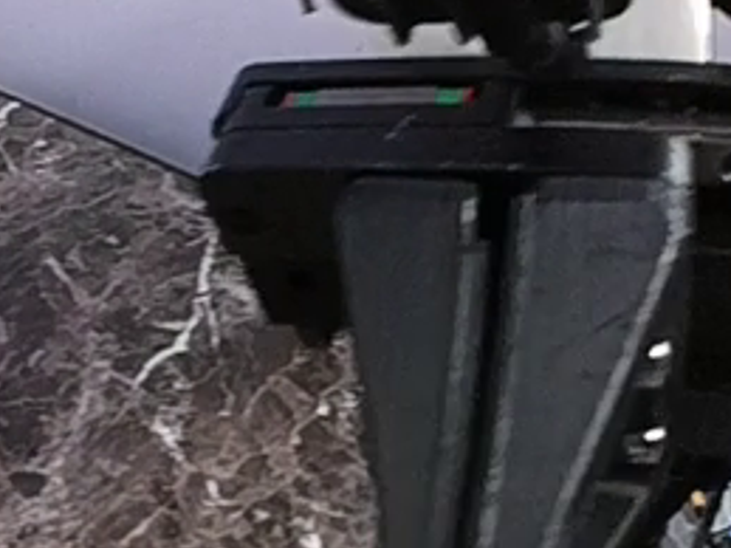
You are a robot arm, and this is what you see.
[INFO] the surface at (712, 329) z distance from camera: 14.9 centimetres
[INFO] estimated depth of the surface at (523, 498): 10.9 centimetres
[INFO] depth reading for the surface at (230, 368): 51.5 centimetres
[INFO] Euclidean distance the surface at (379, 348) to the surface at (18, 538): 31.3 centimetres
